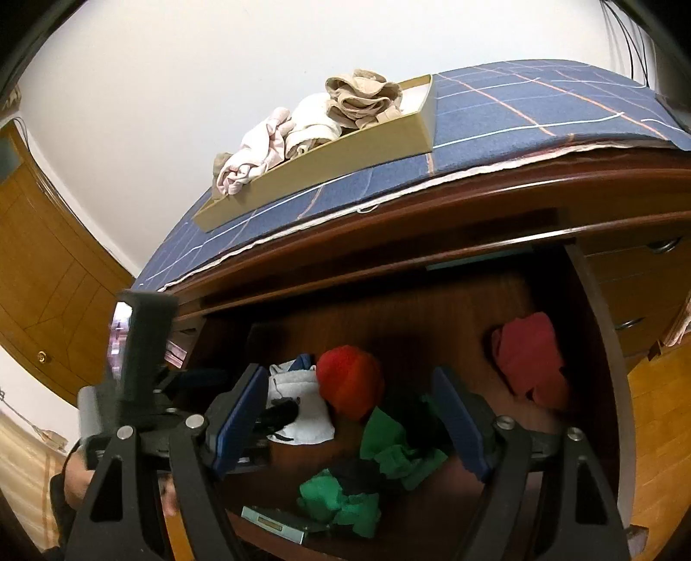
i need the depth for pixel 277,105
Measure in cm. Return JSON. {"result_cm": 56.3}
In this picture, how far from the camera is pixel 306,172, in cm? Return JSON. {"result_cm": 19.8}
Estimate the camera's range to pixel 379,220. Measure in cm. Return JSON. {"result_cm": 14.0}
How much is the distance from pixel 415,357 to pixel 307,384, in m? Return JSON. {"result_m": 0.107}
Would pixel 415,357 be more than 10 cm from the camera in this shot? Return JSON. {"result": true}
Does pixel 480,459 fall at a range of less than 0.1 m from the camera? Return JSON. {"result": true}
